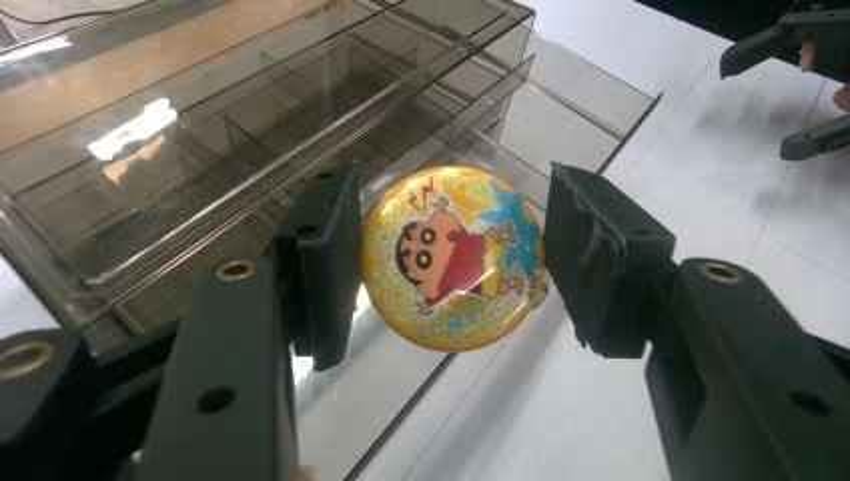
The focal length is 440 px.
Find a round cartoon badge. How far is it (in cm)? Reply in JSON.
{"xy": [452, 241], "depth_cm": 9.4}
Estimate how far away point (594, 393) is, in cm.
21.8
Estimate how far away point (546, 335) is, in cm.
23.4
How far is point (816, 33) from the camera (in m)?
0.307
